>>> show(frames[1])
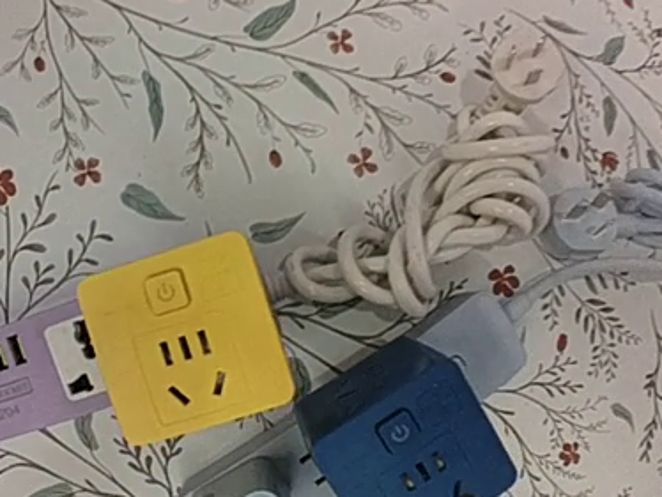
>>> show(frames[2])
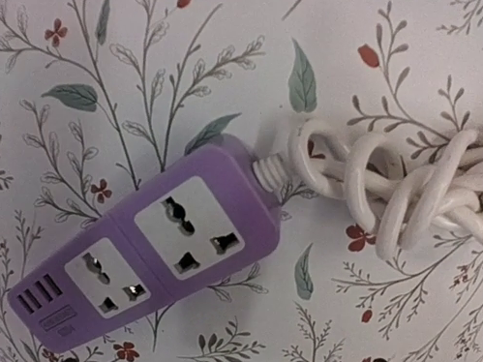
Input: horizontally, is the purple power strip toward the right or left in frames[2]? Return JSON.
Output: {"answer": "left"}
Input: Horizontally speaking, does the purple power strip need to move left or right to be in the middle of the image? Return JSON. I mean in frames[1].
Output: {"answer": "right"}
